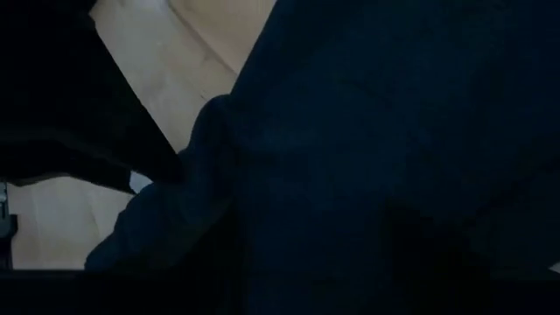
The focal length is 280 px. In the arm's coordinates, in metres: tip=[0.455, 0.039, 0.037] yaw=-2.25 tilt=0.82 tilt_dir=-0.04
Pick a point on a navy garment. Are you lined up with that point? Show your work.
Navy garment: at (374, 149)
Where the gripper would land if it went straight down: (336, 212)
Error right in the picture ≈ 0.017 m
Error up in the picture ≈ 0.029 m
Picture right, in the arm's axes = (cos(yaw), sin(yaw)) = (cos(-2.25), sin(-2.25)) = (-0.628, -0.778)
Picture up, in the arm's axes = (-sin(yaw), cos(yaw)) = (0.778, -0.628)
Move = error right × picture right + error up × picture up = 0.017 × (-0.628, -0.778) + 0.029 × (0.778, -0.628) = (0.012, -0.031) m
Goal = tip + move = (0.455, 0.039) + (0.012, -0.031) = (0.467, 0.008) m
Length of the move = √(0.012² + (-0.031)²) = 0.033 m
Lined up (within 0.02 m)? 0.033 ≥ 0.02, so no
